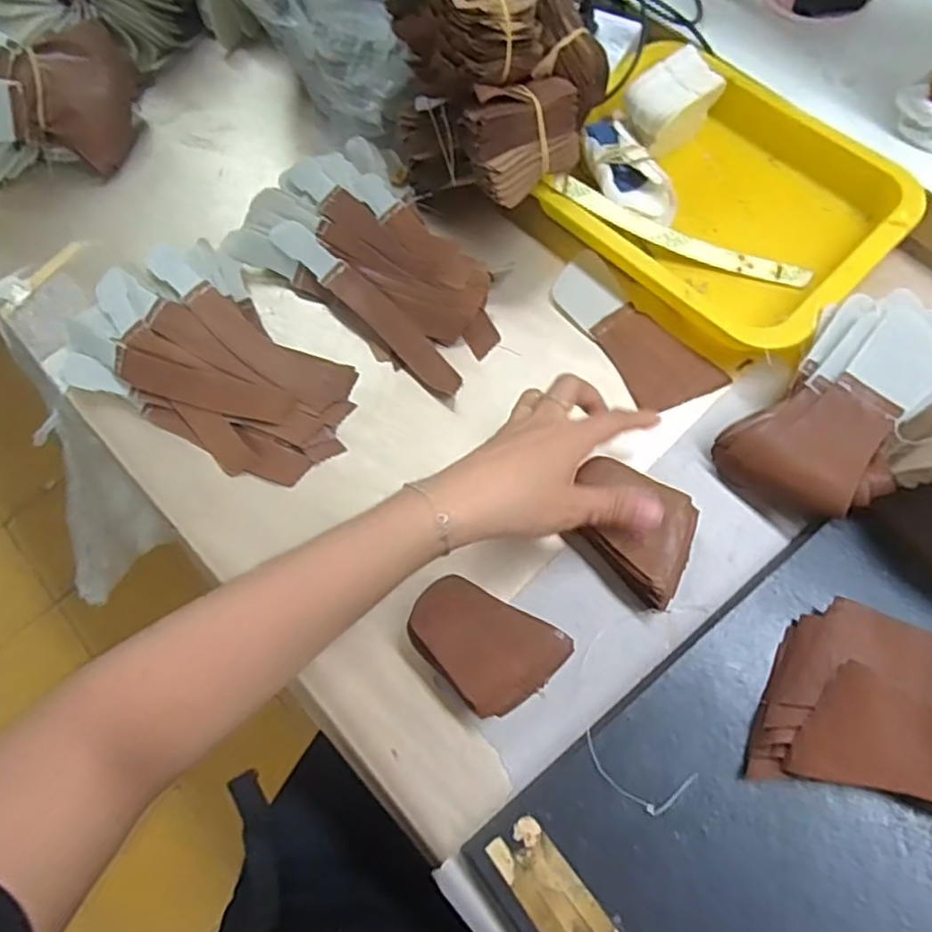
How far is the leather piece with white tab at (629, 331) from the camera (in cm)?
50.3
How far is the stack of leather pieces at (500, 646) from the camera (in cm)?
41.2
